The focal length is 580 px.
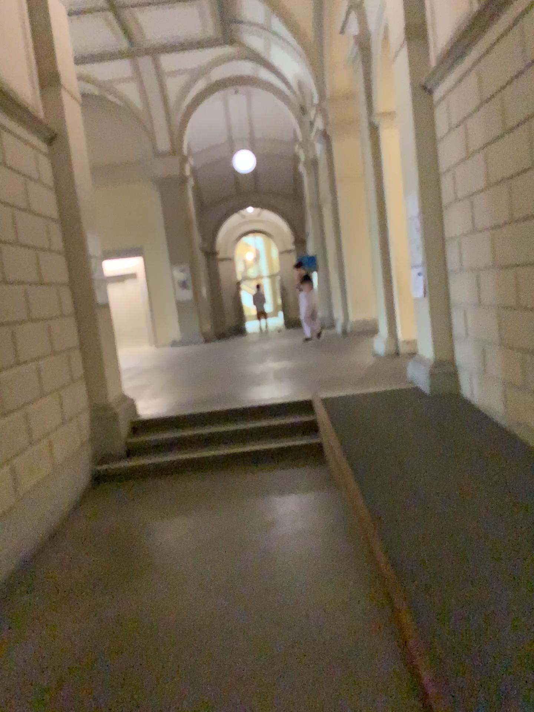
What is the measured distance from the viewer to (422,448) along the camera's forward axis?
4148 millimetres

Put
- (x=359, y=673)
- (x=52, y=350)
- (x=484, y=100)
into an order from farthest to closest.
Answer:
(x=52, y=350) > (x=484, y=100) > (x=359, y=673)

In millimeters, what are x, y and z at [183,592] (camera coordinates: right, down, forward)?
(-434, 1226, 2988)

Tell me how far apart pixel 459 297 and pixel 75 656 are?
3.78 metres

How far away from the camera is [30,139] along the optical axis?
14.6ft

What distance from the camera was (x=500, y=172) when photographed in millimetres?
3828

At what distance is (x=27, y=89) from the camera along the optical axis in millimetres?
4371

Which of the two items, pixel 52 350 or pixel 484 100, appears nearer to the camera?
pixel 484 100

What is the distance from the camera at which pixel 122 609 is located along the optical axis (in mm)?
2900

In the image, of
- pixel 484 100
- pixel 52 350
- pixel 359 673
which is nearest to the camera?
pixel 359 673

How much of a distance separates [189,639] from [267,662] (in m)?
0.41

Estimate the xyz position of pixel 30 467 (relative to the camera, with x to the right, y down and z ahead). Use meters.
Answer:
(-1.59, 0.76, 3.90)

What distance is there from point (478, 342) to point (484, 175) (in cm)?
128

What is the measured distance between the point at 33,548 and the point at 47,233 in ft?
8.02

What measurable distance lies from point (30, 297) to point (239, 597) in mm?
2677

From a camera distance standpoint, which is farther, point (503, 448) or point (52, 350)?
point (52, 350)

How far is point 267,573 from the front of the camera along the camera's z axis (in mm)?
3090

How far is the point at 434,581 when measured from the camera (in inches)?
103

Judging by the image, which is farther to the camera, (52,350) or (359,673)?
(52,350)

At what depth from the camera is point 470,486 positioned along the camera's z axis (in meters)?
3.45

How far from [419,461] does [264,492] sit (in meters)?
1.18

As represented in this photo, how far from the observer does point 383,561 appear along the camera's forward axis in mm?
2777

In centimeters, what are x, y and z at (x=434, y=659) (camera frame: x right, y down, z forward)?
(61, 113, 215)
